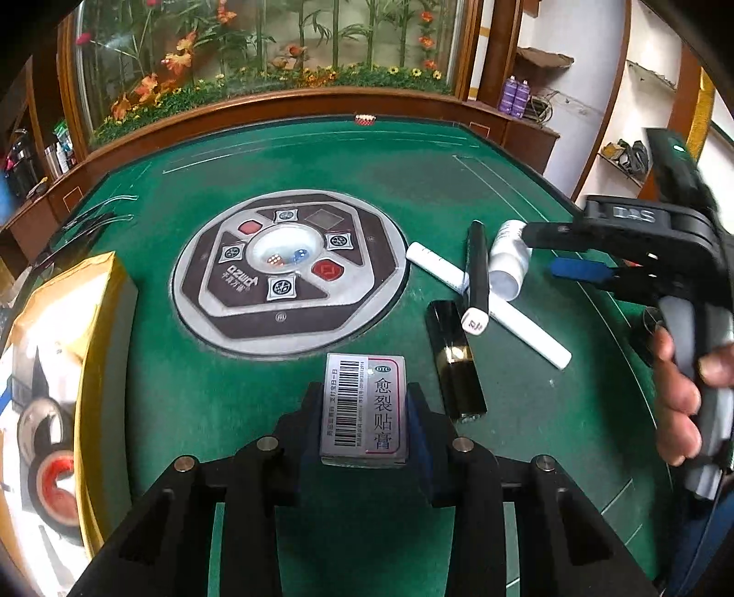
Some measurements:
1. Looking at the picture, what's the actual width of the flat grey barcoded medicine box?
Just about 1.2 inches.
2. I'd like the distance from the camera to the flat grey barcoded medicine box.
I'd estimate 3.7 inches.
